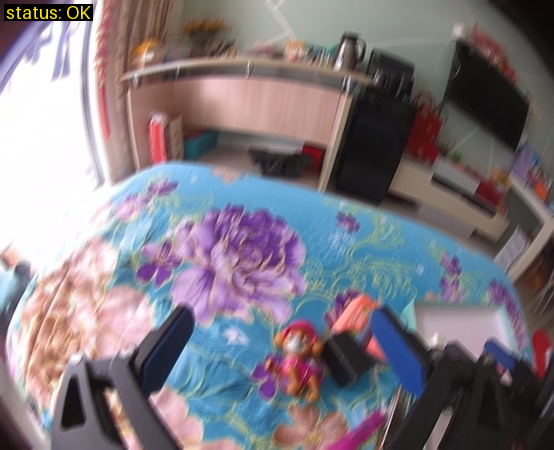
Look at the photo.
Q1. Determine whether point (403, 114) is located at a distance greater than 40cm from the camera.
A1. Yes.

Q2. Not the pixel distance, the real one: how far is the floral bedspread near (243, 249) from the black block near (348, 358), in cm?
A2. 19.8

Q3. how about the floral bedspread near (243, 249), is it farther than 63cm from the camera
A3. No.

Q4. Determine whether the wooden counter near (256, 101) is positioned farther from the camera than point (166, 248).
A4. Yes.

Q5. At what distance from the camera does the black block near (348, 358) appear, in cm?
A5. 17.4

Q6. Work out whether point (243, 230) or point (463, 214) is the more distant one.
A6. point (463, 214)

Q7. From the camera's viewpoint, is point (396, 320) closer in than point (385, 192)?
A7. Yes.

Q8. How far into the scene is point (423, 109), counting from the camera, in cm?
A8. 96.9

